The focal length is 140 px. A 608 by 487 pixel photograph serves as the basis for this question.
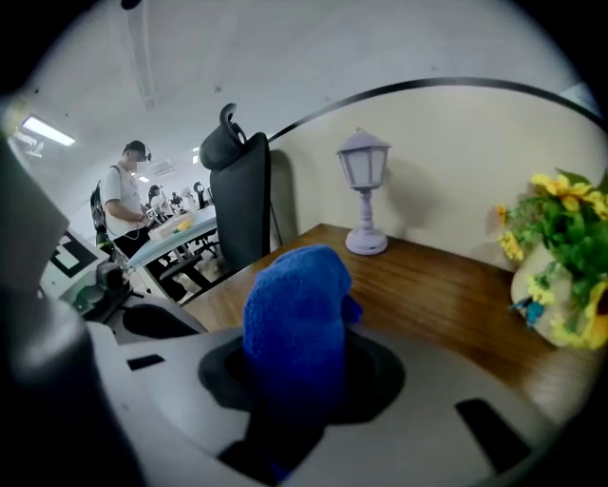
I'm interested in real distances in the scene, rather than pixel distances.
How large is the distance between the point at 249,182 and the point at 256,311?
0.41 meters

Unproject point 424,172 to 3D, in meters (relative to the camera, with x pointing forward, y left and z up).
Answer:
(0.173, -0.186, 0.113)

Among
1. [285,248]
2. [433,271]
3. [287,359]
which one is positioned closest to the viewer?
[287,359]

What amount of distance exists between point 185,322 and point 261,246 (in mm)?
325

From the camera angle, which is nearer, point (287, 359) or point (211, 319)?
point (287, 359)

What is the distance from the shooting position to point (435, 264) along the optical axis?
0.17 metres

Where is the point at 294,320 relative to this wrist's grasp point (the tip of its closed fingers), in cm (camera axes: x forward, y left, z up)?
(-3.6, -0.1, 1.3)

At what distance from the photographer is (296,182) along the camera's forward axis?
396 millimetres

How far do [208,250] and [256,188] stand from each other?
2.31m

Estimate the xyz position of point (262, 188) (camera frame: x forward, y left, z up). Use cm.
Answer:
(35.0, 11.1, 14.5)

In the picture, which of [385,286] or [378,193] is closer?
[385,286]

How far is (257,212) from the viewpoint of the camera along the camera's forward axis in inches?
15.46

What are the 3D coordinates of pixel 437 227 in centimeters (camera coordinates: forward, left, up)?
(19.0, -22.2, 2.8)

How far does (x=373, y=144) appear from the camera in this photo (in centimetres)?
14.9

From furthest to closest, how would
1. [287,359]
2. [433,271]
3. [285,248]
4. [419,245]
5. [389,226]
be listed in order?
[285,248] > [389,226] > [419,245] > [433,271] > [287,359]

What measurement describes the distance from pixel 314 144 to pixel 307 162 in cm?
5.1

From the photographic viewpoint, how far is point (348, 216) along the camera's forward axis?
322 millimetres

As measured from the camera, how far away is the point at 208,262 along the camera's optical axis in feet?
6.37

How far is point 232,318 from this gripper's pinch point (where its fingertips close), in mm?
123

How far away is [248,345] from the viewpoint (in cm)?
6.5

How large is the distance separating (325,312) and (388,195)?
9.73 inches

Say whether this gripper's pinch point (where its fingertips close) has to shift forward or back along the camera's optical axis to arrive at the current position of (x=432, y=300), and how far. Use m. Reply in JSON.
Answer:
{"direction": "forward", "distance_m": 0.024}

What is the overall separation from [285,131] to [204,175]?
14.767 ft

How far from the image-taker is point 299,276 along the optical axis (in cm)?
8.7

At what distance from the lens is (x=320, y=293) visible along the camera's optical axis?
0.273 feet

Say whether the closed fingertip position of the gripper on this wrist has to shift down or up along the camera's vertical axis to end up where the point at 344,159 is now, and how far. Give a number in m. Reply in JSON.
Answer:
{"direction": "up", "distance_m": 0.171}

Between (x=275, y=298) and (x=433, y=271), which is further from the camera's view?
(x=433, y=271)
